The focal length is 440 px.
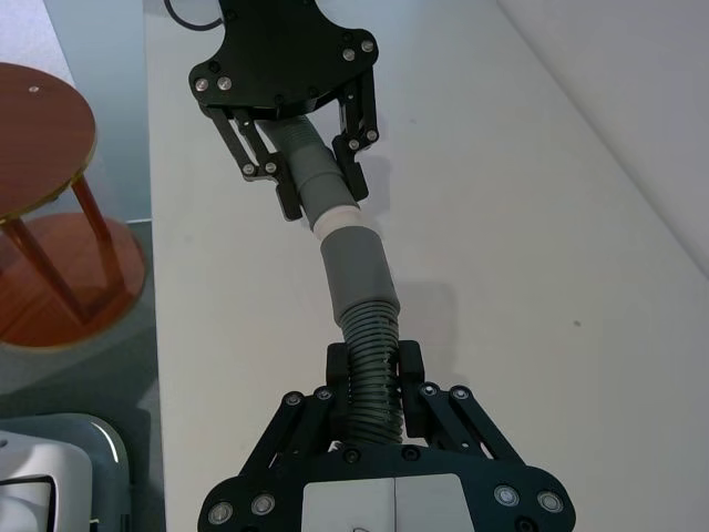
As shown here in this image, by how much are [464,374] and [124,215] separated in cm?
96.2

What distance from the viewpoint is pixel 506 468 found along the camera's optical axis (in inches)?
4.03

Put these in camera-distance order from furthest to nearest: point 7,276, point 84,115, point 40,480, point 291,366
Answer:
point 7,276, point 84,115, point 40,480, point 291,366

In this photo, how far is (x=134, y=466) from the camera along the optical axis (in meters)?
0.799

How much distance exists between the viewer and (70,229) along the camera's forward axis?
0.945 meters

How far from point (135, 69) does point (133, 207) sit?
1.532 ft

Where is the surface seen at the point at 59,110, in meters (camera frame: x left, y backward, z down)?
(0.448, -0.649, -0.235)

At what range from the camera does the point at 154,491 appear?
30.89 inches

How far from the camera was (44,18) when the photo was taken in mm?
1270

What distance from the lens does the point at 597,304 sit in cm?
37.4

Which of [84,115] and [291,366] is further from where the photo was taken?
[84,115]

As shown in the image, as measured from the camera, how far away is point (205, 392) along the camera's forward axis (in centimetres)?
30.2

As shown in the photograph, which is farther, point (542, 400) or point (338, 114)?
point (338, 114)

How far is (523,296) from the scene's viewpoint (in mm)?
369

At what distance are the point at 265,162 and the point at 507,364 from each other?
0.805ft

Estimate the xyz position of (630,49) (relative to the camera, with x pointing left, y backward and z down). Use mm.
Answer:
(-287, -451, -227)

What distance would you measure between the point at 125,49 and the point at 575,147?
1301 mm

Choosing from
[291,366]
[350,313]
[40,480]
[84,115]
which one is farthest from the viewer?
[84,115]

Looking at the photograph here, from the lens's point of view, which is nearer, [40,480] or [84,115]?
[40,480]

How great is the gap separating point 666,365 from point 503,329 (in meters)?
0.139

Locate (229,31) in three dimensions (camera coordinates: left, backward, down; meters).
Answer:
(0.056, -0.190, -0.103)

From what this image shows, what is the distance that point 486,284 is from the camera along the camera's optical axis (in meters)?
0.371

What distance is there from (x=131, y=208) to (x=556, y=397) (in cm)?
101.6
